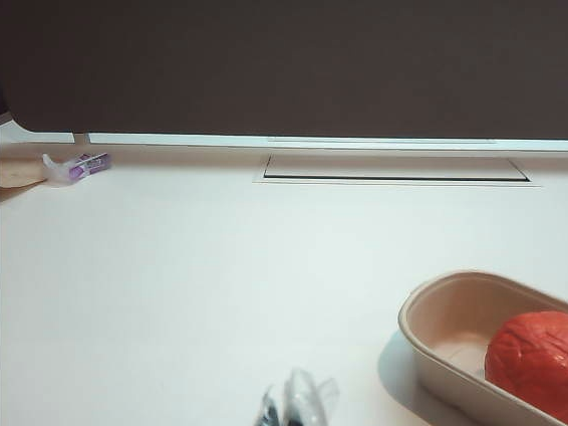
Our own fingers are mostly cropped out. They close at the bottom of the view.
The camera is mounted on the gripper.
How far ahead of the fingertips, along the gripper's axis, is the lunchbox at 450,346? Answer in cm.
19.9 cm
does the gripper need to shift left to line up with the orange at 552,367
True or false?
false
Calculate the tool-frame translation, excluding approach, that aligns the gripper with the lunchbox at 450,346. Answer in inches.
4.0 in right, 6.1 in down
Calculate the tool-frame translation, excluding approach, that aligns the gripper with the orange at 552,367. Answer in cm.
12.7 cm right, 9.3 cm down
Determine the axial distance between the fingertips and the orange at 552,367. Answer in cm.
11.4 cm
